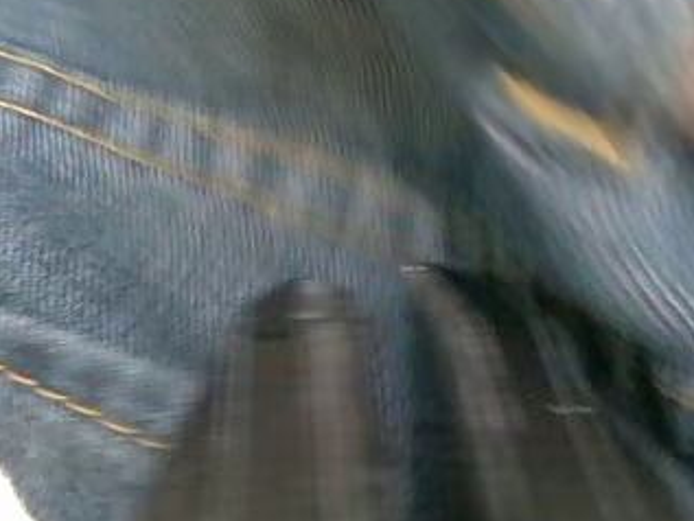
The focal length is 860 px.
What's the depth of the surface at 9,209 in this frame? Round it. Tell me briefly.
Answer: About 11 centimeters from the camera.
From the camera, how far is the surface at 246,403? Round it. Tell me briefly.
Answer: I'd say 7 centimeters.
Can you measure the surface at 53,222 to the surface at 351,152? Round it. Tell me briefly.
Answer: ~4 centimeters
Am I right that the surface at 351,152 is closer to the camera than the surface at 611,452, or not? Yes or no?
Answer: No
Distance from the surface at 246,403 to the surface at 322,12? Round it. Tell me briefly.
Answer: Approximately 6 centimeters.
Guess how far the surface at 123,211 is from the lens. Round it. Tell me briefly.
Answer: Somewhere near 11 centimeters.
